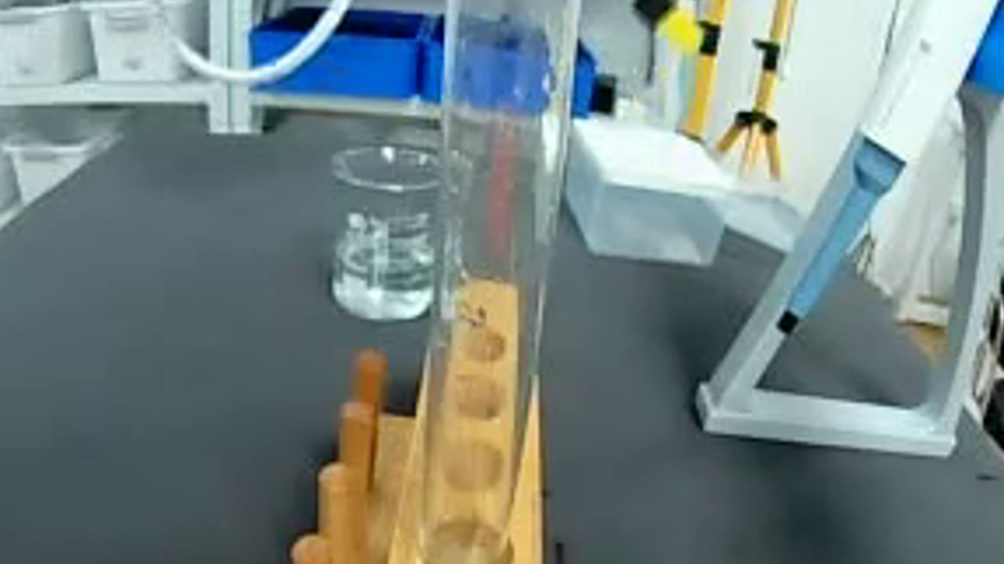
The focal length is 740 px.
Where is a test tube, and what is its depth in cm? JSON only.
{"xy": [508, 36], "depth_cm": 9.8}
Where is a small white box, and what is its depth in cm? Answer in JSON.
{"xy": [43, 43], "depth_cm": 169.4}
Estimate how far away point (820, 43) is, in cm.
195.4
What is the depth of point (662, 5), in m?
0.438
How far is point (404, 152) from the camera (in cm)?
40.9
